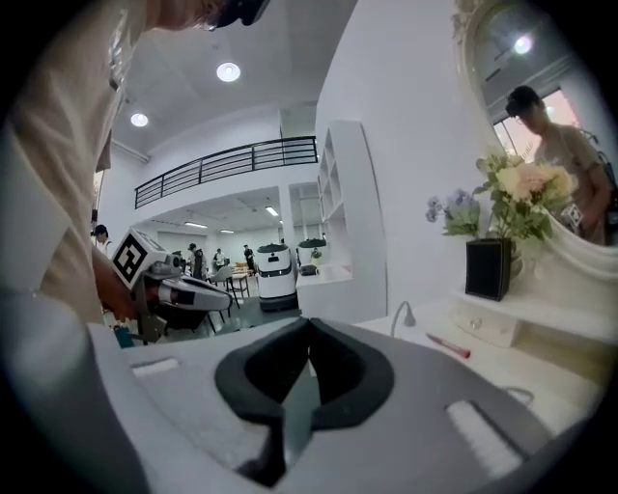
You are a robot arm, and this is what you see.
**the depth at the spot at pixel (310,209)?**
4.05 m.

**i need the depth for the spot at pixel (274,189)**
3.24 m.

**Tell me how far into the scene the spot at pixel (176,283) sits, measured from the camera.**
0.17 m.

